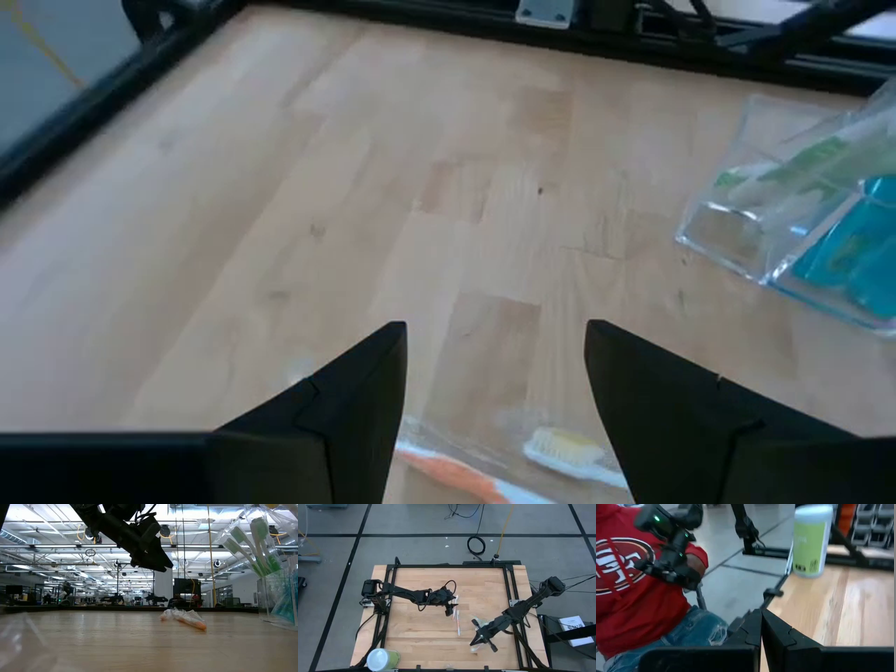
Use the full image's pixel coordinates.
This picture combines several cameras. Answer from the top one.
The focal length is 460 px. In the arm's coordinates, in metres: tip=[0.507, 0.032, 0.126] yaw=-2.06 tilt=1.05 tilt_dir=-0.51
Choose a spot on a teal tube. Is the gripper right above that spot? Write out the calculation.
Teal tube: pixel (854, 252)
Going straight down, the gripper lands at: (464, 477)
Gap right in the picture ~ 0.210 m
Gap up in the picture ~ 0.104 m
Picture right, in the arm's axes = (cos(yaw), sin(yaw)) = (cos(-2.06), sin(-2.06)) = (-0.470, -0.883)
Picture up, in the arm's axes = (-sin(yaw), cos(yaw)) = (0.883, -0.470)
Move = gap right * picture right + gap up * picture up = 0.210 * (-0.470, -0.883) + 0.104 * (0.883, -0.470) = (-0.007, -0.234) m
New position = tip + move = (0.507, 0.032) + (-0.007, -0.234) = (0.500, -0.202) m
Length of the move = sqrt((-0.007)**2 + (-0.234)**2) = 0.234 m
Lined up (within 0.02 m)? 0.234 >= 0.02, so no
